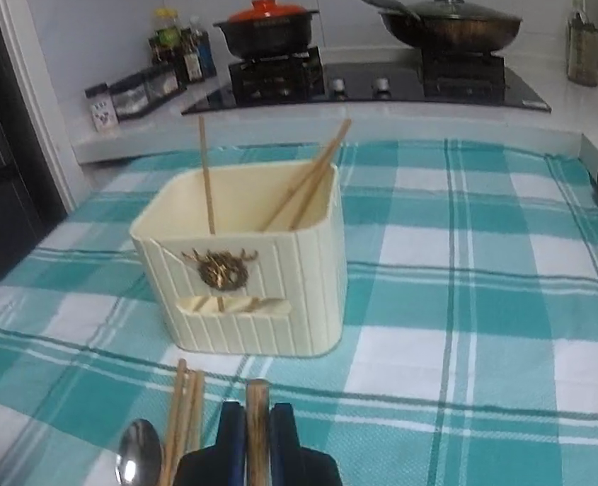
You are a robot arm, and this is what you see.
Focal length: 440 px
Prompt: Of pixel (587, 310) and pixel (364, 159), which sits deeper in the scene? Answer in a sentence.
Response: Between pixel (587, 310) and pixel (364, 159), the object deeper in the scene is pixel (364, 159).

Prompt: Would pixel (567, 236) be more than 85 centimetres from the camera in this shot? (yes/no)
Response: no

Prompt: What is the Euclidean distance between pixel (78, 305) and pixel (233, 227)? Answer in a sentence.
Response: As the crow flies, pixel (78, 305) to pixel (233, 227) is 21 centimetres.

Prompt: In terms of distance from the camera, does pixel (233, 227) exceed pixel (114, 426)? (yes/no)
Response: yes

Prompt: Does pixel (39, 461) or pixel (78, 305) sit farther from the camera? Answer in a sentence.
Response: Of pixel (39, 461) and pixel (78, 305), the one with the larger depth is pixel (78, 305).

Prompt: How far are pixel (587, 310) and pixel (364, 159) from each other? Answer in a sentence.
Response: Between pixel (587, 310) and pixel (364, 159), the distance is 41 centimetres.

